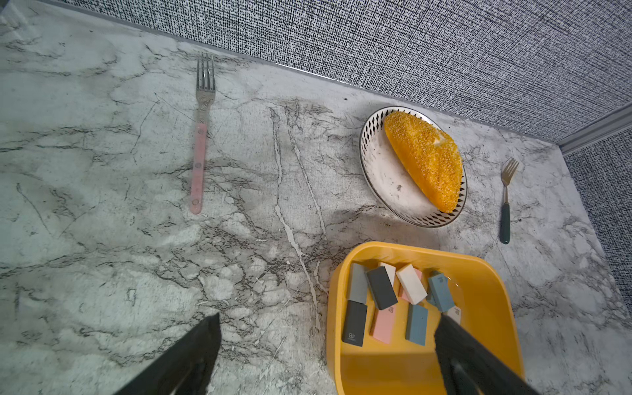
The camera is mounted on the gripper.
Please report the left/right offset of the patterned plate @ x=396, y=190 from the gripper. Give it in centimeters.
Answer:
Right 11.8 cm
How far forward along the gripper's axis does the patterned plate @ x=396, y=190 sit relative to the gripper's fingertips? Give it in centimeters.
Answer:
26.2 cm
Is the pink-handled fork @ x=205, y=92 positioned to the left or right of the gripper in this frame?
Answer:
Left
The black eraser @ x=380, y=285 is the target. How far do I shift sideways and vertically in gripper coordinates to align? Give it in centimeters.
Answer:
Right 7.1 cm, down 12.1 cm
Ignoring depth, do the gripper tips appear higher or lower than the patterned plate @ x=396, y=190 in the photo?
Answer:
Lower
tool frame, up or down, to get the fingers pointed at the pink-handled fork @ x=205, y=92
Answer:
Up
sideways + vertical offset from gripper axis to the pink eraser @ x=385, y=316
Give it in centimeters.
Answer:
Right 7.9 cm, down 16.0 cm
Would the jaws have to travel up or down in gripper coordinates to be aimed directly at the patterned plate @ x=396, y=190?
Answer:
Down
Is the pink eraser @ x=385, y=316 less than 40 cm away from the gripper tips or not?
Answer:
Yes
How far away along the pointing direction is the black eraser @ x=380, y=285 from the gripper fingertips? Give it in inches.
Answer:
5.3 in
